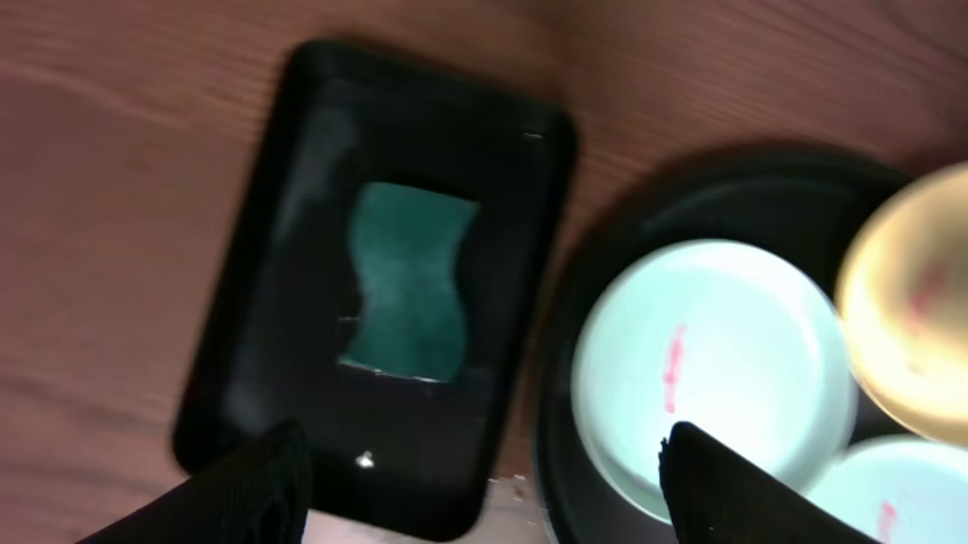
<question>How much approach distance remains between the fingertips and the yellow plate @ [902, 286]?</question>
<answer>Around 223 mm forward.</answer>
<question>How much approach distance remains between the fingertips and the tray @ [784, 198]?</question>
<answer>Around 261 mm forward.</answer>
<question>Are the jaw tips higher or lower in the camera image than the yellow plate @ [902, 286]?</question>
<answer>The jaw tips are lower in the camera image.</answer>
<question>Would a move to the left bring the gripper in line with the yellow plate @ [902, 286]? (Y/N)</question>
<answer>N</answer>
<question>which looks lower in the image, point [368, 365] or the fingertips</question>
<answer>The fingertips are lower in the image.</answer>
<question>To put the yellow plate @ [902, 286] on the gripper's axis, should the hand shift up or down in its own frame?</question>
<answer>It's down in the gripper's frame.</answer>
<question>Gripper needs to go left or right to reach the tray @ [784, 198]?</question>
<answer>Right.</answer>
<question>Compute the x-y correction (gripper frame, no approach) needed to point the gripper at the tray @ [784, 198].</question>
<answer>Move the gripper 209 mm right and 32 mm down.</answer>
